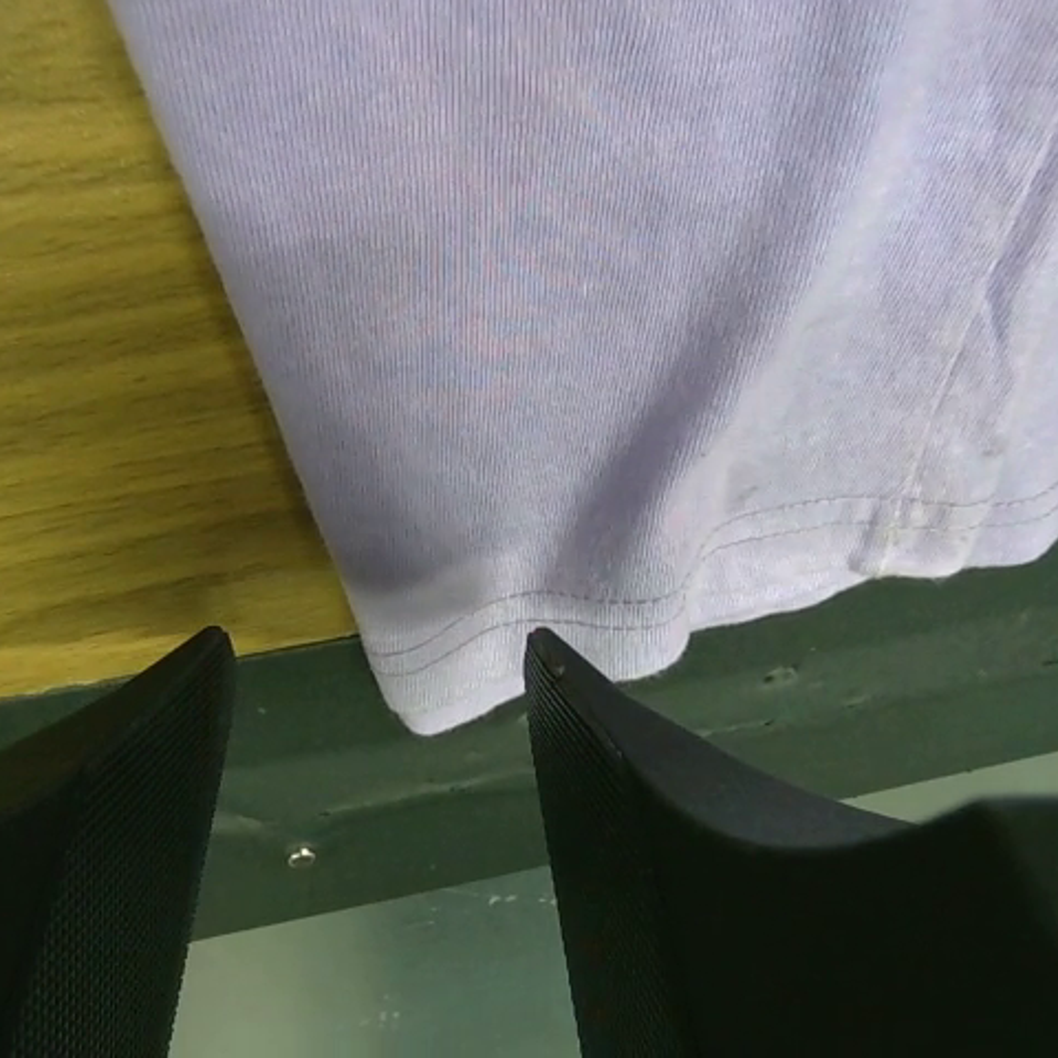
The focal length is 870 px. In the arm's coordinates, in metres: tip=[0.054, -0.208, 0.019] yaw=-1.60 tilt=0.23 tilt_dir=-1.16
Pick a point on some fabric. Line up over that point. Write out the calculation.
Fabric: pixel (664, 320)
Where the gripper would land: (370, 610)
Gap right in the image ≈ 0.046 m
Gap up in the image ≈ 0.051 m
Image right, in the arm's axes = (cos(yaw), sin(yaw)) = (cos(-1.60), sin(-1.60)) = (-0.029, -1.000)
Image up, in the arm's axes = (-sin(yaw), cos(yaw)) = (1.000, -0.029)
Move = gap right · image right + gap up · image up = 0.046 · (-0.029, -1.000) + 0.051 · (1.000, -0.029) = (0.050, -0.047) m
New position = tip + move = (0.054, -0.208) + (0.050, -0.047) = (0.104, -0.255) m
Length of the move = √(0.050² + (-0.047)²) = 0.069 m
Lined up before the move (within 0.02 m)? 0.069 ≥ 0.02, so no
